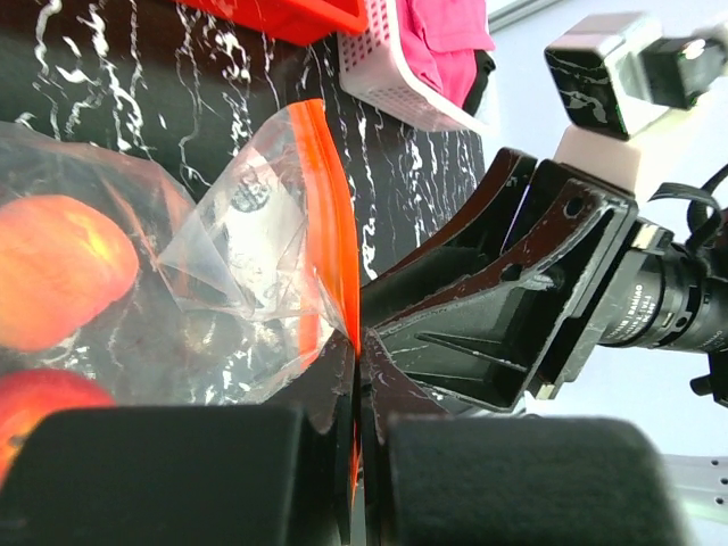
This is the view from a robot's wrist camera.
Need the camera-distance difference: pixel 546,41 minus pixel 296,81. 371 mm
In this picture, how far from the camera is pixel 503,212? 208 mm
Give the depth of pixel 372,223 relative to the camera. 538 mm
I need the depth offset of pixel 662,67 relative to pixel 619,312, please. -31 mm
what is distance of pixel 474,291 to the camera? 173 mm
